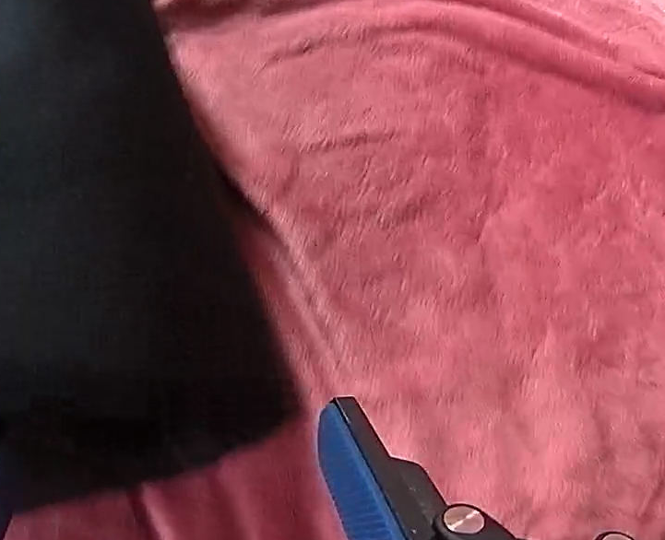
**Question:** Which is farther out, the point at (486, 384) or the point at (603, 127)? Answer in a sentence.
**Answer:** Between the point at (486, 384) and the point at (603, 127), the one lying at greater depth is the point at (603, 127).

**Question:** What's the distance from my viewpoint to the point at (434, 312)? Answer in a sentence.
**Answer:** Looking through the camera, the point at (434, 312) is about 14.7 centimeters away.

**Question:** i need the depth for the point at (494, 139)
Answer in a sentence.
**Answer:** The distance from the camera to the point at (494, 139) is 16.4 centimeters.

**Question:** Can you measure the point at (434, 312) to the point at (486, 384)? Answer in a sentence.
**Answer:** Going straight from the point at (434, 312) to the point at (486, 384) covers 2.3 centimeters.

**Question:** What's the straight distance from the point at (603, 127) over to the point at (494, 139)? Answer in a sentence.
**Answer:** The segment joining the point at (603, 127) and the point at (494, 139) has a length of 4.4 centimeters.

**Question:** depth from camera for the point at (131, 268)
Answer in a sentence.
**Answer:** From the viewpoint of this photo, the point at (131, 268) is 11.0 centimeters away.

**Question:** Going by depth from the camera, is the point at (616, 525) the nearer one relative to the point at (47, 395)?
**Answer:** No

